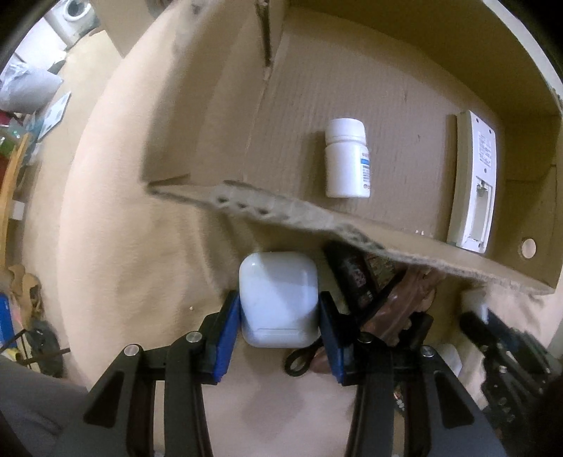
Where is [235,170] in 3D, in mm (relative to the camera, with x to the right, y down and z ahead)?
(-23, -36, 110)

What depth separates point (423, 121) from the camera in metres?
0.107

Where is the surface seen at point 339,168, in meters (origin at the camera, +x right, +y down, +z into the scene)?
(0.029, -0.034, 0.097)

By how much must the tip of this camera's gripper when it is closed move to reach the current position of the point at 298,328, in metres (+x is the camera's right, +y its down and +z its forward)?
(0.010, 0.008, -0.032)

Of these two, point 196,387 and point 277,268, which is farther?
point 277,268

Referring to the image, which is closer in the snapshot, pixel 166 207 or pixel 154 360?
pixel 154 360

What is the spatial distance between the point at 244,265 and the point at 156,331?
0.229 feet

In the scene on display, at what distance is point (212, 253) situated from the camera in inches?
4.38

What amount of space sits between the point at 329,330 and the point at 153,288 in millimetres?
97

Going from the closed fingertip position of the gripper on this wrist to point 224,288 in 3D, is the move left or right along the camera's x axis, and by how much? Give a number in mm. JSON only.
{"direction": "left", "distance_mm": 29}

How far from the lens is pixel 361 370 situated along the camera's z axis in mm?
60

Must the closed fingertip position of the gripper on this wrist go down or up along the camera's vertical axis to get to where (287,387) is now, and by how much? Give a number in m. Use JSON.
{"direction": "down", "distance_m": 0.055}

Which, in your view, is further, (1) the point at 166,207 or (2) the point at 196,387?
(1) the point at 166,207

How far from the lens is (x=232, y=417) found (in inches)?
4.12

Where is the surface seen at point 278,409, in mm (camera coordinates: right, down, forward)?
(0, 109, 108)

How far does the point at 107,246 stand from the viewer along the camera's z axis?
10.7 cm

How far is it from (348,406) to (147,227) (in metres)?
0.174

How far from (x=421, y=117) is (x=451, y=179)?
0.048m

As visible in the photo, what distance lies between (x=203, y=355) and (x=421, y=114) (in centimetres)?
18.2

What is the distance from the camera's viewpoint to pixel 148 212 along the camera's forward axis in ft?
0.361

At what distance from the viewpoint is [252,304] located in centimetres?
10.2

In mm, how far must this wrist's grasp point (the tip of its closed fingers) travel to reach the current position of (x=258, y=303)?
31

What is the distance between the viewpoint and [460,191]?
112mm

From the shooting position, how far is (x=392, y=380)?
4.9cm

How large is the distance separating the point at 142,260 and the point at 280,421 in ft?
0.446
